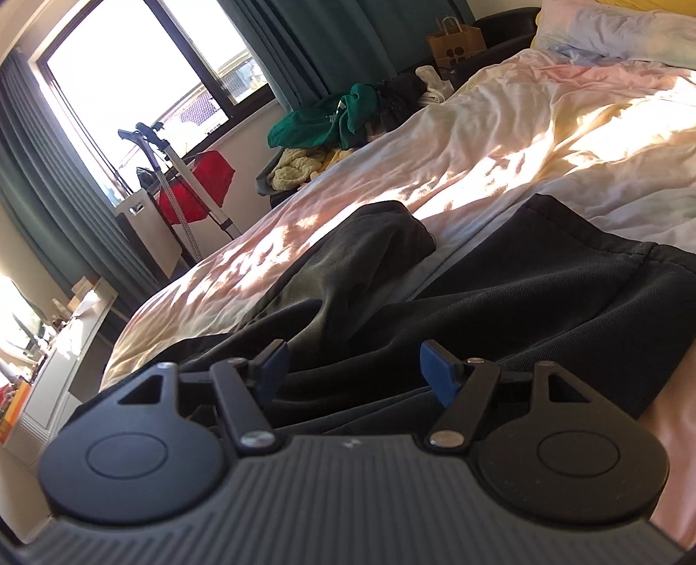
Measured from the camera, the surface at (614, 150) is 30cm away.
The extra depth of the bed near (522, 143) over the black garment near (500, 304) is 21cm.
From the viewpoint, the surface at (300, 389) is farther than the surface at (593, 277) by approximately 8cm.
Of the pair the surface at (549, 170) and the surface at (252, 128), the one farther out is the surface at (252, 128).
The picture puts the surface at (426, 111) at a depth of 62cm.
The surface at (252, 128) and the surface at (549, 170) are 164cm apart.
